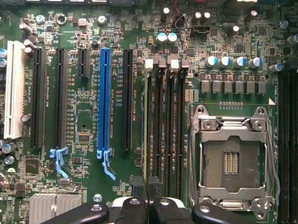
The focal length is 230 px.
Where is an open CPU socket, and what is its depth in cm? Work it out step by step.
Pixel: (231, 160)
Edge pixels: (199, 162), (270, 162)
Size in the image = 270 - 199 = 71 px
Real size ~ 6.7 cm
Distance = focal length * real size / size in the image = 230 * 6.7 / 71 = 21.7 cm
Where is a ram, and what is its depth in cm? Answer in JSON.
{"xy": [146, 121], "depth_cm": 20.7}
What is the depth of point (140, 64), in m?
0.21
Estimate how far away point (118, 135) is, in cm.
21.1
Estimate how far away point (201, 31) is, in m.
0.21
